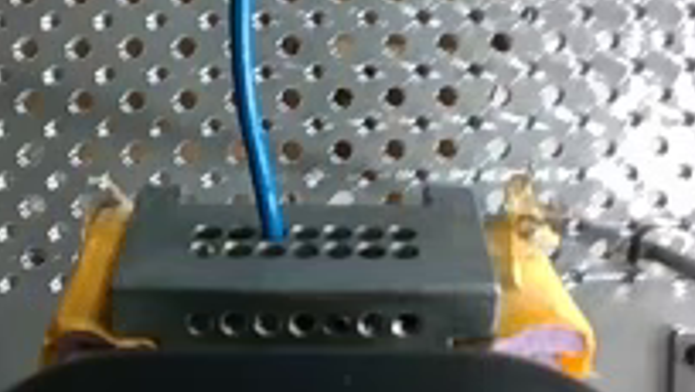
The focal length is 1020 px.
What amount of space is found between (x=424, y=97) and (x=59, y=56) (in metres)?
0.14

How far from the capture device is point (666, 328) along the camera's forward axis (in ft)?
1.32

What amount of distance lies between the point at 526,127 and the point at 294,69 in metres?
0.09

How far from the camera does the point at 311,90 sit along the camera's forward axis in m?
0.39

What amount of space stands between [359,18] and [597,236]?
0.12 metres

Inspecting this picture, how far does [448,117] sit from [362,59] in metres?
0.04

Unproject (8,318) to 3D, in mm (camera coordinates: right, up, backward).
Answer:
(-132, -48, -394)

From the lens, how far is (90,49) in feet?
1.26

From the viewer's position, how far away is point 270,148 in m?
0.39

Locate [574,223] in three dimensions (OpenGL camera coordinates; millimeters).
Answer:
(87, -11, -399)

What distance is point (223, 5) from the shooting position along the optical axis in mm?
383

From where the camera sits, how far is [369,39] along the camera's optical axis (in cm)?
38.6

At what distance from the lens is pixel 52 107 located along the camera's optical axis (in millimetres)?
385

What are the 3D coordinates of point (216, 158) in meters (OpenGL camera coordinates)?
(-0.050, 0.014, -0.389)

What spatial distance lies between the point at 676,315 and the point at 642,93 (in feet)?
0.29

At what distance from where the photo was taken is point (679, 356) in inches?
15.79

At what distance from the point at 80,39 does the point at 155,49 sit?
0.03 meters

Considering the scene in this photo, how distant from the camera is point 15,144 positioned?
0.39 m
